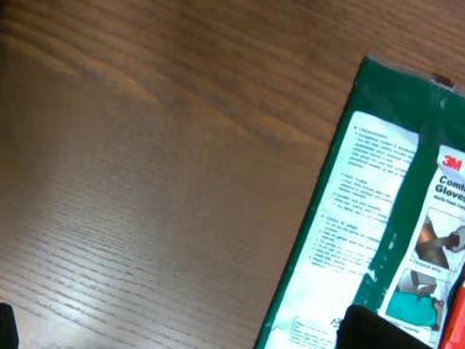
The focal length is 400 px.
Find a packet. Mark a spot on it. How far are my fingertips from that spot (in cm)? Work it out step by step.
Where the fingertips would meet: at (170, 327), depth ~ 9.5 cm
Packet: at (413, 174), depth ~ 29.0 cm
Ahead = object depth - fingertip depth = 29.0 - 9.5 = 19.5 cm
Right of the fingertips ~ 17.5 cm
Down from the fingertips ~ -4.2 cm
Straight-line distance = sqrt(ahead**2 + right**2 + down**2) = sqrt(19.5**2 + 17.5**2 + (-4.2)**2) = 26.5 cm
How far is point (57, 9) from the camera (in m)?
0.283
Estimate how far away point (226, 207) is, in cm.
30.0
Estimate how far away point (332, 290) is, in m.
0.297
